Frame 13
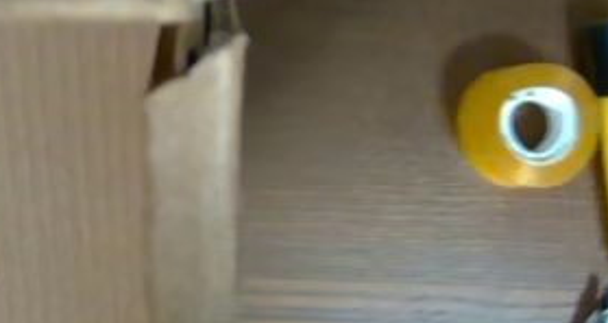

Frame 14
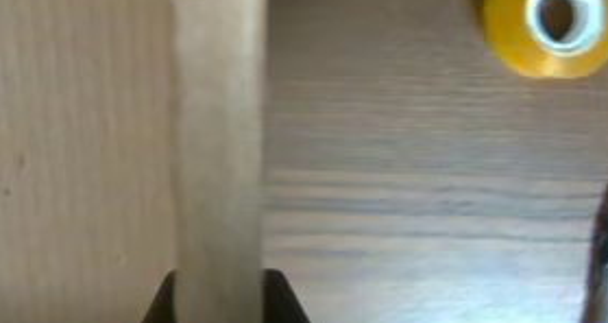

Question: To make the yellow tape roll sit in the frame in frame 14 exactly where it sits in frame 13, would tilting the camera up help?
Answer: yes

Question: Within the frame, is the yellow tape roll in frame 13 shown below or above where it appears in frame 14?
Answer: below

